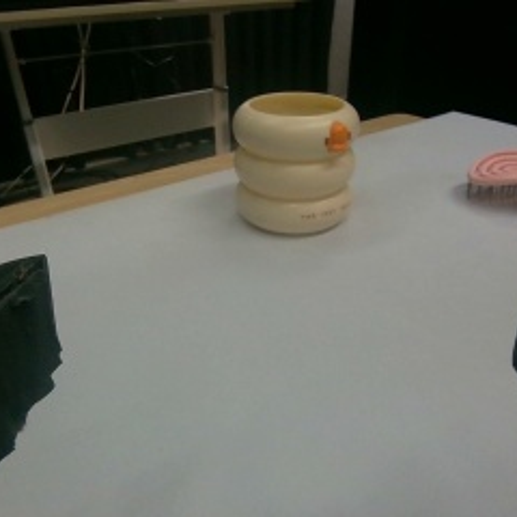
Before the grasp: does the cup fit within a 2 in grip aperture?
No
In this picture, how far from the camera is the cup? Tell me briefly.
The camera is 14.2 in from the cup.
